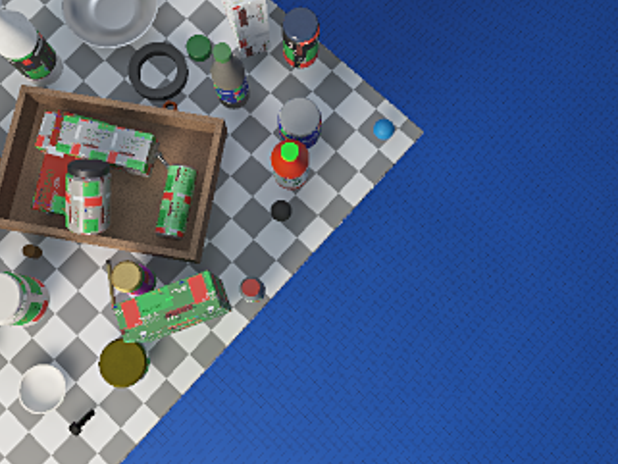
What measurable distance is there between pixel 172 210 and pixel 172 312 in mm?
245

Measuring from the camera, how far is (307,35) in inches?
52.29

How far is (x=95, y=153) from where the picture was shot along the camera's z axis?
137.5cm

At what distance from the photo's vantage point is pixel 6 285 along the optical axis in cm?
126.5

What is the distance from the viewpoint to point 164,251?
1347 millimetres

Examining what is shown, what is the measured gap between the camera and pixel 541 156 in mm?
2082

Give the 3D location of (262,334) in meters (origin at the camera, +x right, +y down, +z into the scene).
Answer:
(-0.120, 0.261, 2.011)

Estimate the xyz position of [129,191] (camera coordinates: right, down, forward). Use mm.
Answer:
(-336, -76, 1434)

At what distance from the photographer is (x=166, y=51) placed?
1450mm

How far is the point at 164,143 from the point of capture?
1.447 meters

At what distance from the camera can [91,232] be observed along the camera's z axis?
52.27 inches

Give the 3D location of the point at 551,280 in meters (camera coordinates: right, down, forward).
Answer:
(0.632, 0.123, 2.038)

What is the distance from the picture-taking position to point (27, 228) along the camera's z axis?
1350mm
